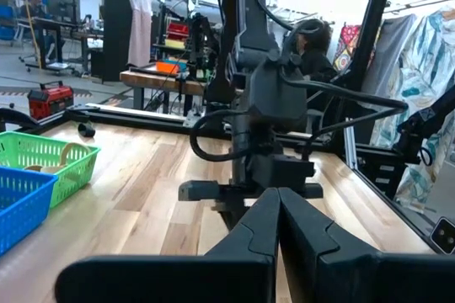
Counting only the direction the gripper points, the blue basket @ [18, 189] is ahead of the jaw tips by 19.9 centimetres.
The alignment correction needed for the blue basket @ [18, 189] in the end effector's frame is 30.1 centimetres to the left and 9.9 centimetres down.
